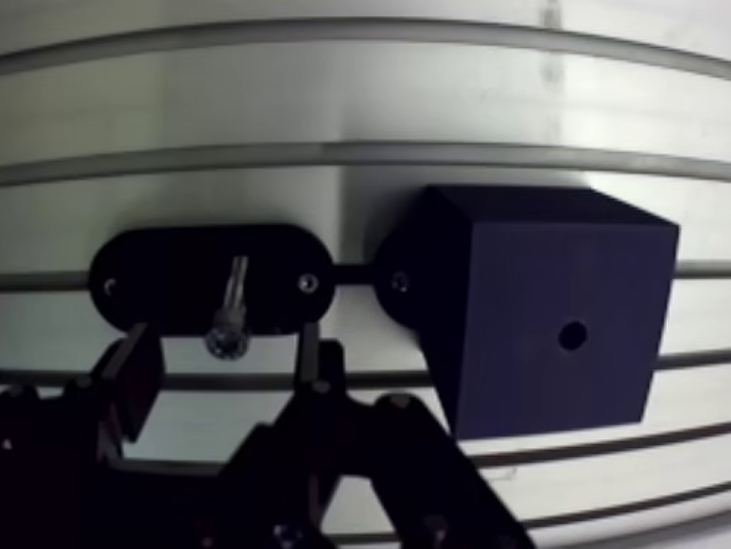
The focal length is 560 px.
How far does the camera sit from point (594,154), in cm? Just the number. Answer: 23.0
Which is nearer to the camera, would you say: point (523,307) or point (517,88)? Answer: point (523,307)
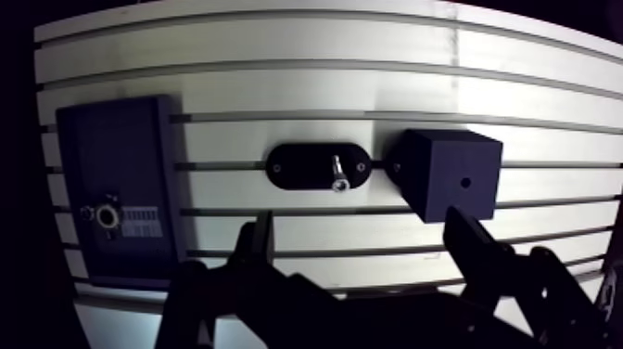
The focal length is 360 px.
How far does the camera sit from point (53,109), in cm? Just the number. Answer: 33.2
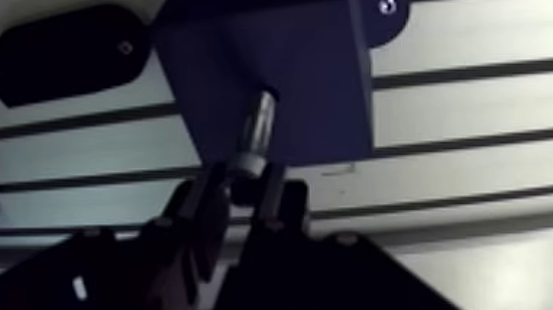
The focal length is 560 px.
How far does the camera sit from point (172,164), in cm? Just the number. Answer: 34.4
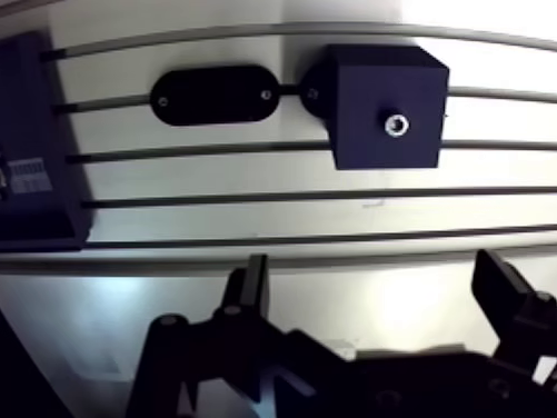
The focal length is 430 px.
How far does the camera sit from point (51,368), in cm? Just the number. Answer: 52.2
